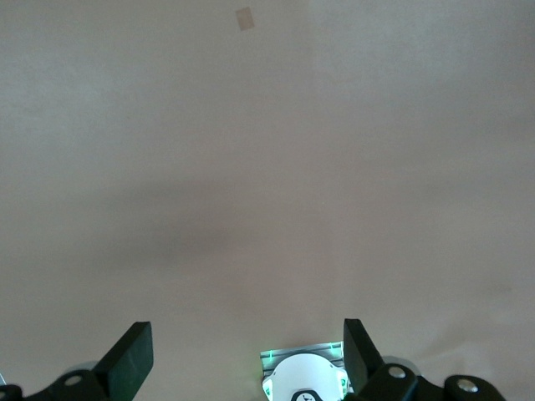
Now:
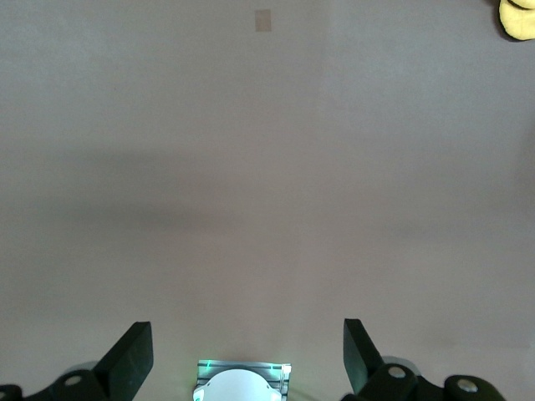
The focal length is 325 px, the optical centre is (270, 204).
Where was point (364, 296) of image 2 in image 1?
[405, 258]
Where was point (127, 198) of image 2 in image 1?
[161, 214]
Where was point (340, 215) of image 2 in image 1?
[363, 184]
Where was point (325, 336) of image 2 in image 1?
[376, 306]
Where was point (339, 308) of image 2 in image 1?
[384, 276]
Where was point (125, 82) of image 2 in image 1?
[136, 108]
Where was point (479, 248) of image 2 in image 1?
[514, 185]
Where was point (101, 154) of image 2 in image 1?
[129, 179]
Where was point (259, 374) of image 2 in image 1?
[321, 355]
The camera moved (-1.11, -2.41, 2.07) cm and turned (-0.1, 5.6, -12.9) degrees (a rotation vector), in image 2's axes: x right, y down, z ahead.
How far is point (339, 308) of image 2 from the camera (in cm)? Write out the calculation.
In image 1: (384, 276)
Lens distortion: small
Corrected for the turn = (384, 276) rotated by (0.1, -5.6, 12.9) degrees = (331, 293)
Disparity in y = 293 − 308 = -15 px
Pixels from centre = 293 − 204 = 89 px
Depth = (focal length × move down − pixels from centre × move ahead) / disparity = (325 × (-2.41) − 89 × 2.07) / (-15) = (-783.25 − 184.23) / (-15) = -967.48 / (-15) = 64.5 cm
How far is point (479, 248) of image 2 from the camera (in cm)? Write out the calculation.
In image 1: (514, 185)
Lens distortion: small
Corrected for the turn = (514, 185) rotated by (0.1, -5.6, 12.9) degrees = (466, 234)
Disparity in y = 234 − 248 = -14 px
Pixels from centre = 234 − 204 = 30 px
Depth = (focal length × move down − pixels from centre × move ahead) / disparity = (325 × (-2.41) − 30 × 2.07) / (-14) = (-783.25 − 62.1) / (-14) = -845.35 / (-14) = 60.4 cm
